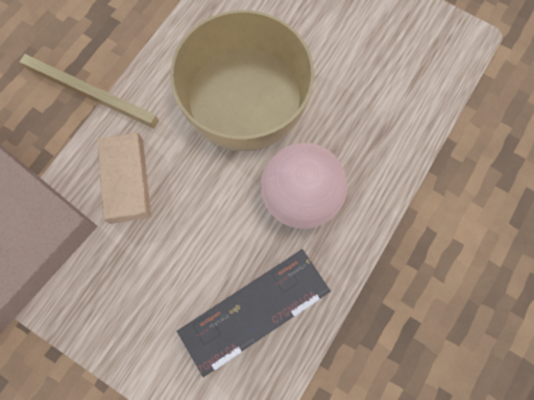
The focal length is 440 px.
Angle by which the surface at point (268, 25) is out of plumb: 3°
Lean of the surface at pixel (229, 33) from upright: 9°
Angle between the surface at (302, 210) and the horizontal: 50°
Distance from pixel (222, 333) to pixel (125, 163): 16.4 centimeters
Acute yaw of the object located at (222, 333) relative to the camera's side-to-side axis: 33°
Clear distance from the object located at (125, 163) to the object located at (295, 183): 9.8 centimeters
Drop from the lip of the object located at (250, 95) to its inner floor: 4.4 centimeters
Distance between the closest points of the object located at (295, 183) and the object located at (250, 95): 1.3 centimeters
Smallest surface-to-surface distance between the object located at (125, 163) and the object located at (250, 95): 4.3 centimeters
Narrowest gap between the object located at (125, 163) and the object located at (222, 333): 9.5 centimeters
